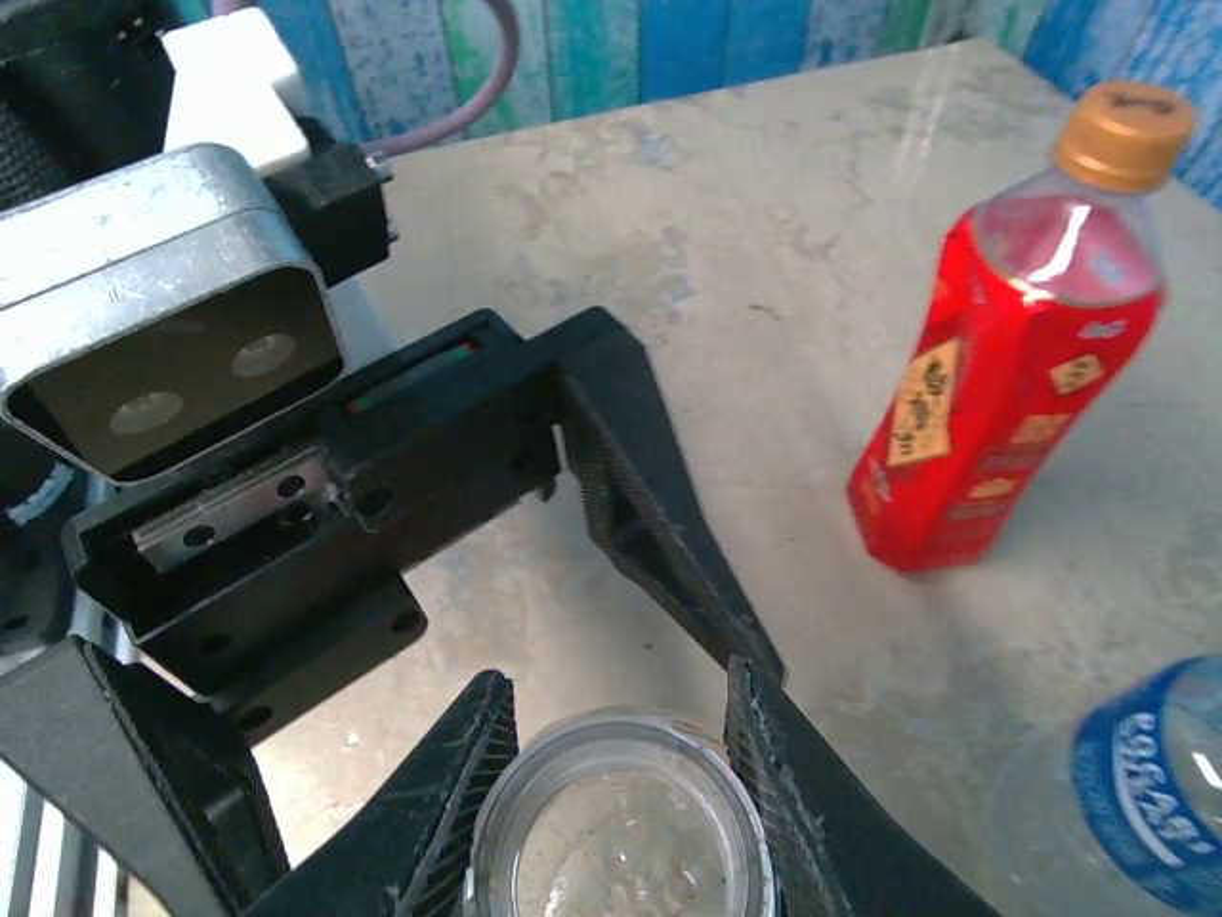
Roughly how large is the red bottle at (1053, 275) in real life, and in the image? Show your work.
Real span: about 21.0 cm
Opposite edges: (861, 533), (1184, 102)
Span in the image = sqrt((1184 - 861)^2 + (533 - 102)^2) = 539 px
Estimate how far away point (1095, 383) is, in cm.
24.5
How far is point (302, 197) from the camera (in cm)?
11.1
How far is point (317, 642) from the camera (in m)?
0.173
